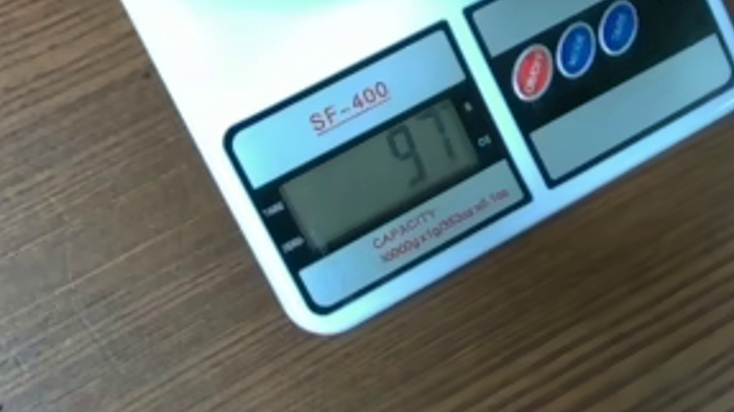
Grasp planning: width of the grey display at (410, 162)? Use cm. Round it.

Approximately 2 cm

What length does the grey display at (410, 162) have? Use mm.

Approximately 51 mm

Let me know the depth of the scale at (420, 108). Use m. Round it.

Approximately 0.22 m

